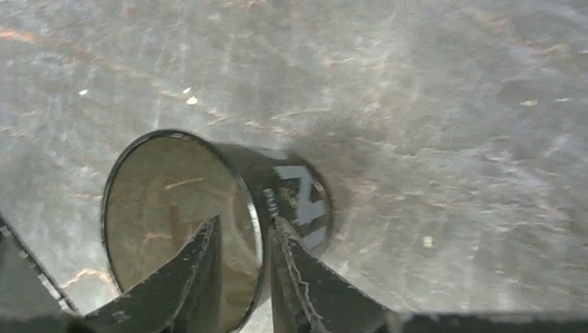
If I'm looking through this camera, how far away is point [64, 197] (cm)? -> The camera is 37.5cm from point [64, 197].
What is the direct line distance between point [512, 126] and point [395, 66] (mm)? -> approx 59mm
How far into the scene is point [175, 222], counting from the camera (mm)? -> 203mm.
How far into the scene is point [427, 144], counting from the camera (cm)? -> Roughly 23.1cm.
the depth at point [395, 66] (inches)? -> 9.3in, roughly.
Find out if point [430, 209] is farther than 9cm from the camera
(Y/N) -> Y
